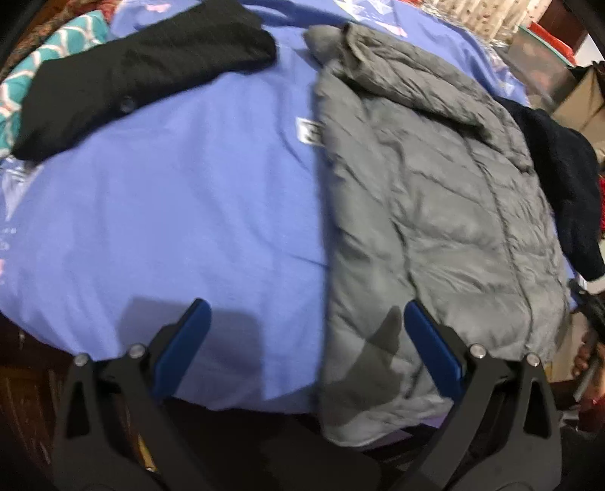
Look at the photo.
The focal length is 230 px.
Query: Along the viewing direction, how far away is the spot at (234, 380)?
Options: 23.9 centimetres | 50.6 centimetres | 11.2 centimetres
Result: 11.2 centimetres
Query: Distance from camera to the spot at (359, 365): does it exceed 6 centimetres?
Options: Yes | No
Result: Yes
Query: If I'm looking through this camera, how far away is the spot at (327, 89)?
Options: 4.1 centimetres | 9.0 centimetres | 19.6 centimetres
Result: 19.6 centimetres
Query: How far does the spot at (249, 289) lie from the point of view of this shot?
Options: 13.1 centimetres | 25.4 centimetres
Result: 13.1 centimetres
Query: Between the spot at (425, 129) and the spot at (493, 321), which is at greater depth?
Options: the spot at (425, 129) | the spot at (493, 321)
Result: the spot at (425, 129)
